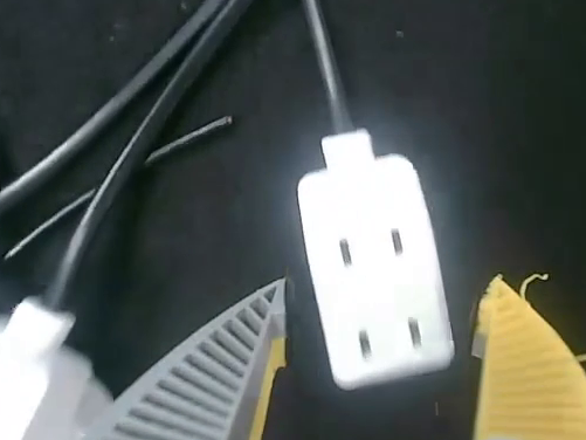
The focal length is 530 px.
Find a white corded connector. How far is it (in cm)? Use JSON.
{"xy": [371, 248], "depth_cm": 12.0}
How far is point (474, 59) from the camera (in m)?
0.137
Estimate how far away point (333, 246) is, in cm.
12.1
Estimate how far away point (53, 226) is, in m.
0.135
